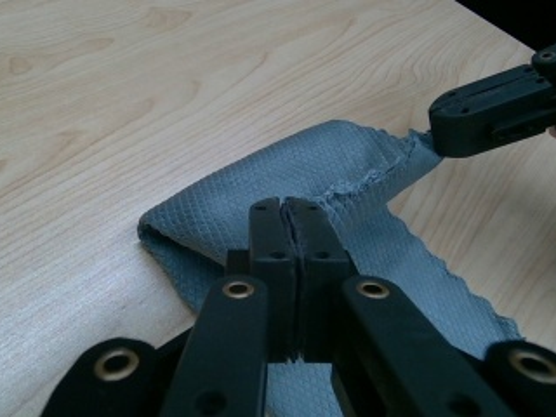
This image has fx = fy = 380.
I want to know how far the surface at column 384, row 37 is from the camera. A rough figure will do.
Approx. 13 inches.
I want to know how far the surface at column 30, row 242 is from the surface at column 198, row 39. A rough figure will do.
Approx. 7 inches.
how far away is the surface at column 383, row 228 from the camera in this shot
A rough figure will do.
Approx. 8 inches.
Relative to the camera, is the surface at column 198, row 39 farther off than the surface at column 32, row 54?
Yes.
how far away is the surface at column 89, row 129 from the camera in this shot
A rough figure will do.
Approx. 7 inches.
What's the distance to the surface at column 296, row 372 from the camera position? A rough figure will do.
Approx. 5 inches.
